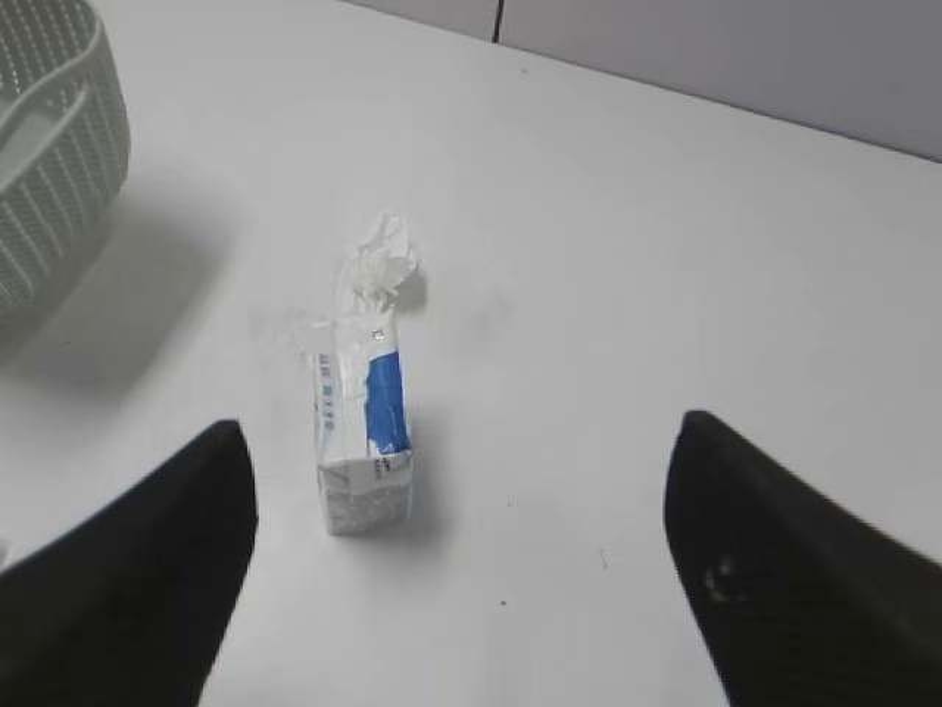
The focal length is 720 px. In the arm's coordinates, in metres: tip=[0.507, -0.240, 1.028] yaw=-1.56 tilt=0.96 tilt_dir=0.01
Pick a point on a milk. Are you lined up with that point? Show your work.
Milk: pixel (361, 433)
Spot straight below the gripper: (463, 652)
Error right in the image ≈ -0.037 m
Error up in the image ≈ 0.062 m
Image right, in the arm's axes = (cos(yaw), sin(yaw)) = (cos(-1.56), sin(-1.56)) = (0.011, -1.000)
Image up, in the arm's axes = (-sin(yaw), cos(yaw)) = (1.000, 0.011)
Move = error right · image right + error up · image up = -0.037 · (0.011, -1.000) + 0.062 · (1.000, 0.011) = (0.062, 0.038) m
New position = tip + move = (0.507, -0.240) + (0.062, 0.038) = (0.569, -0.202) m
Length of the move = √(0.062² + 0.038²) = 0.073 m
Lined up (within 0.02 m)? 0.073 ≥ 0.02, so no
